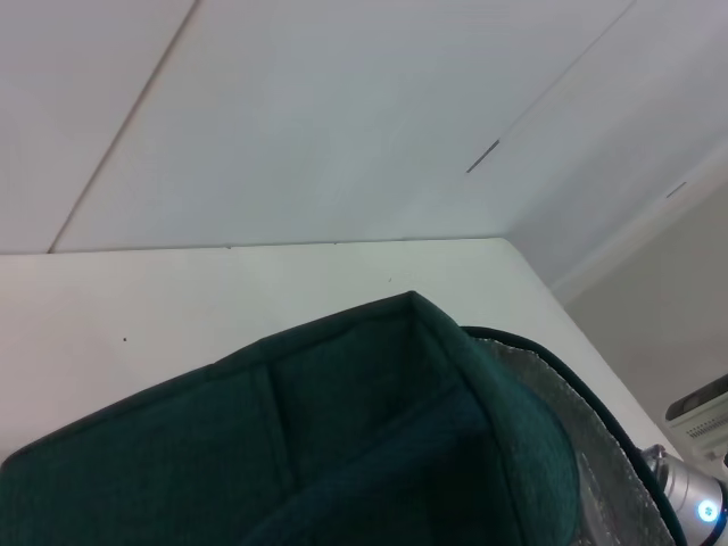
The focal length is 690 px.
Work out how far pixel (50, 344) is from the camera's viewpoint.
Pixel (50, 344) sits about 38.2cm away.
What's the extra depth of pixel (619, 205) beyond pixel (47, 212)?
Pixel (619, 205) is 68.1cm farther back.
Pixel (229, 306) — depth?
49.2cm or so.
Depth reading at pixel (79, 52)?
Depth: 31.6cm.
